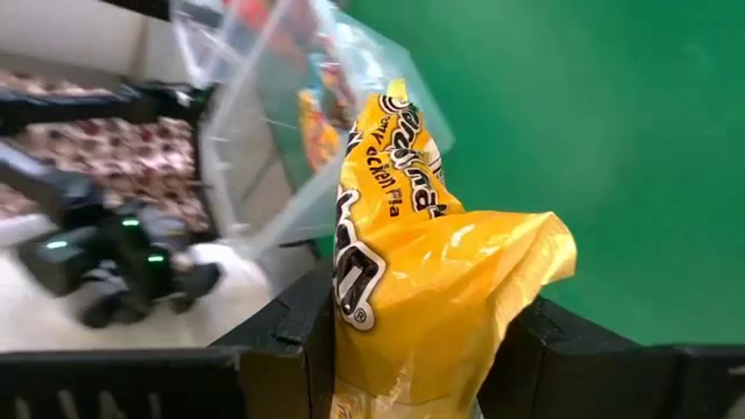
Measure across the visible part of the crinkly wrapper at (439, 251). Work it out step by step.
Physical size ≈ 4.8 cm
Edges: (334, 248), (575, 255)
Apparent size = sqrt((575 - 334)^2 + (255 - 248)^2) = 241 px
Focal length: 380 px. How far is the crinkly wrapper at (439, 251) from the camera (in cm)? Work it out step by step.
Depth = focal length * physical size / apparent size = 380 * 4.8 / 241 = 7.6 cm
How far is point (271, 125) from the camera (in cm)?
50.5
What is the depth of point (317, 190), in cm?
32.3
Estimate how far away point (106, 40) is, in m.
2.804
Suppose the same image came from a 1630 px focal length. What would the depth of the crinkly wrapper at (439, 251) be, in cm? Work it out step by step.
Depth = focal length * physical size / apparent size = 1630 * 4.8 / 241 = 32.5 cm
